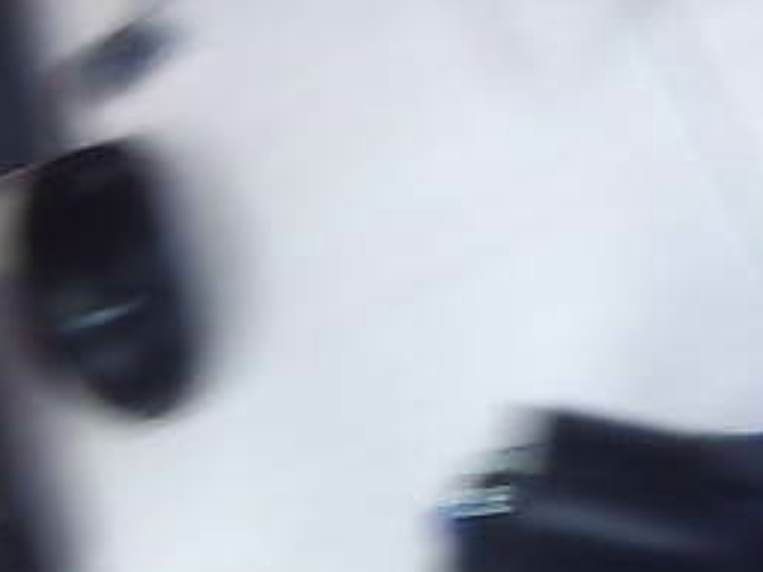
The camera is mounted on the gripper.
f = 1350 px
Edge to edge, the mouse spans 0.059 meters.
